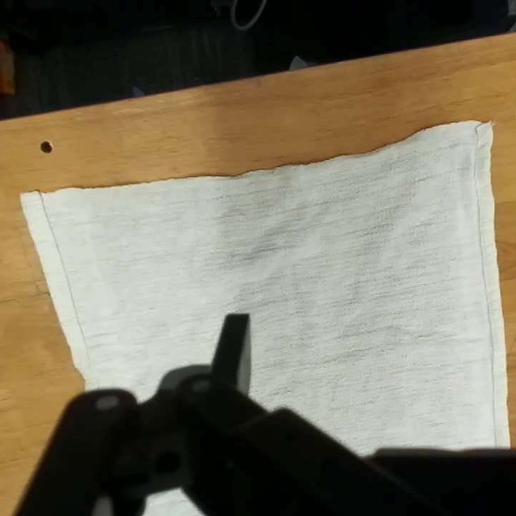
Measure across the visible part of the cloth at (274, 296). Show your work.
True span: about 40.2 cm
Endpoints: (55, 309), (498, 283)
Apparent span = sqrt((498 - 55)^2 + (309 - 283)^2) = 444 px
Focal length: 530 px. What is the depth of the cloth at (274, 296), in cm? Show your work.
Distance from the camera = focal length * true span / apparent span = 530 * 40.2 / 444 = 48.0 cm
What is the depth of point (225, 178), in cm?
44.1
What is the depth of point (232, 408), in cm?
10.6
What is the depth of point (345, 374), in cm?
50.4
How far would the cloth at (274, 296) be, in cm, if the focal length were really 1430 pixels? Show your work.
Distance from the camera = focal length * true span / apparent span = 1430 * 40.2 / 444 = 129.5 cm
